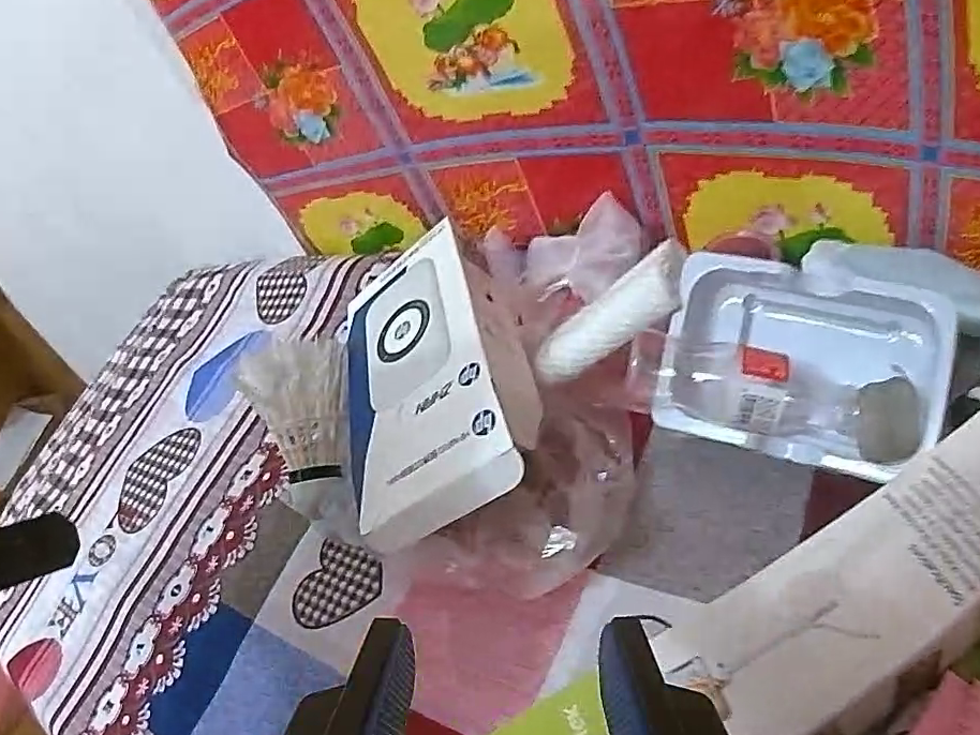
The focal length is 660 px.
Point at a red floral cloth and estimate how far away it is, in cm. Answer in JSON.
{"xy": [725, 17], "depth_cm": 22.4}
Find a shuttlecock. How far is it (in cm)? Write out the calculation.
Location: (296, 403)
Opposite edges: (290, 340), (290, 503)
Span in pixels = 503 − 340 = 163 px
Real span ≈ 7.7 cm
Depth = focal length × real span ÷ span in pixels = 660 × 7.7 ÷ 163 = 31.2 cm
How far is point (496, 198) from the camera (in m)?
0.38
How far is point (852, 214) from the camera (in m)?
0.28
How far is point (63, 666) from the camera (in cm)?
32.6
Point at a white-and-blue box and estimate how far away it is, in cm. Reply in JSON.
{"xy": [425, 414], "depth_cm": 26.0}
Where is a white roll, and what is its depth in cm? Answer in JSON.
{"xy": [618, 317], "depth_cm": 26.3}
